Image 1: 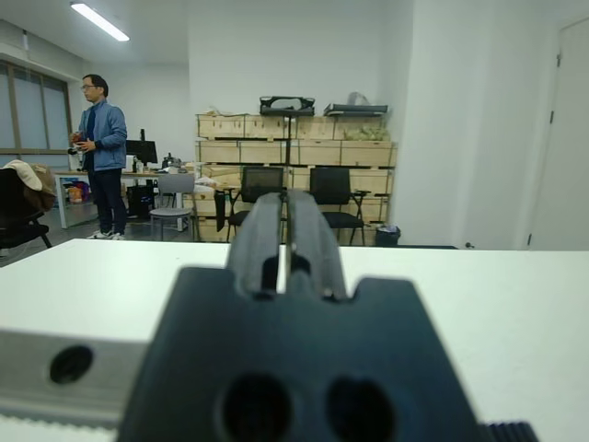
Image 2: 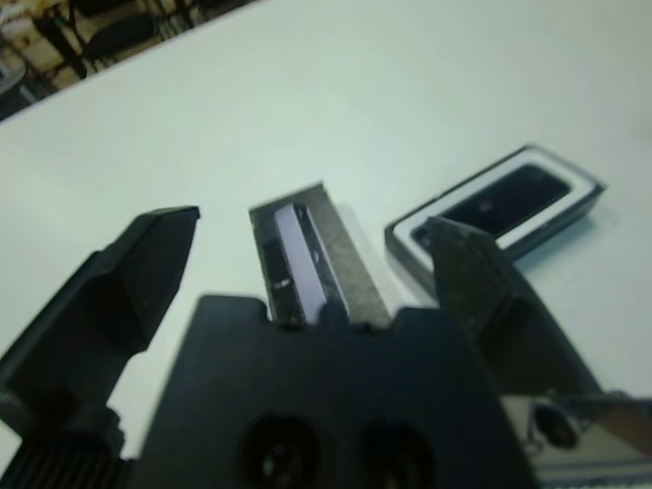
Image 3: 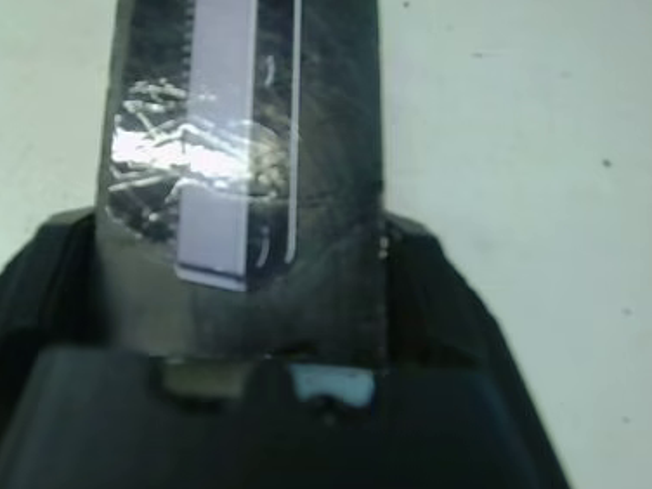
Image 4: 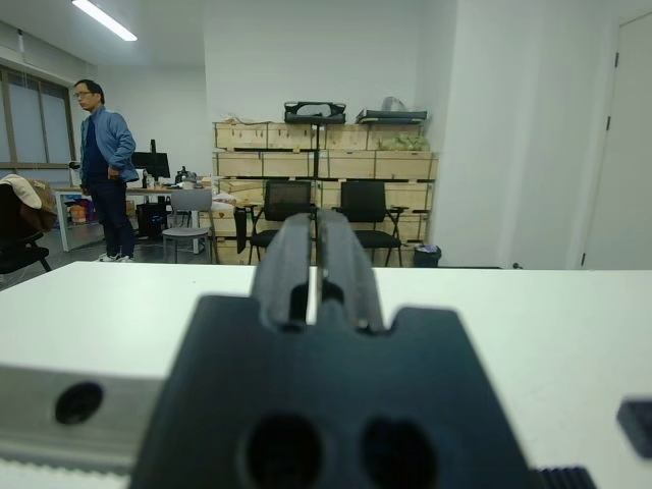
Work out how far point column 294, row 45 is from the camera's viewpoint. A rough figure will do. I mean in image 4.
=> 2.9 m
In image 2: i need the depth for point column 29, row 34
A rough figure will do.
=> 1.7 m
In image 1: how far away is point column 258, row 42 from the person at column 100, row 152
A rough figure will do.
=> 2.0 m
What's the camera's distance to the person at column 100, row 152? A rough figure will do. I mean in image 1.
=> 2.3 m
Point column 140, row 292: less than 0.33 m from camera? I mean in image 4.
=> no
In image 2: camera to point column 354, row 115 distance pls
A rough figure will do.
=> 0.3 m
